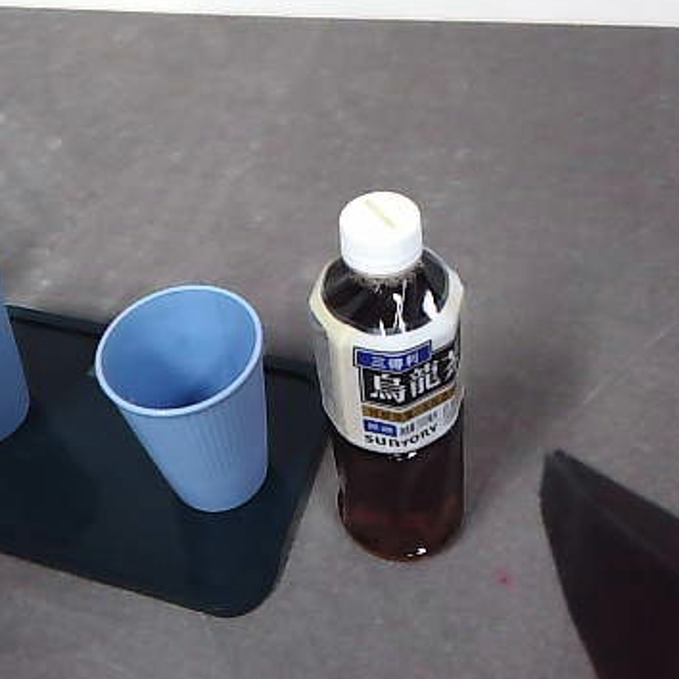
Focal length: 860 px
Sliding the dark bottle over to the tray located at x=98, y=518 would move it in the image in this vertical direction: down.
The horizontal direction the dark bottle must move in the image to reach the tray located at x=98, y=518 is left.
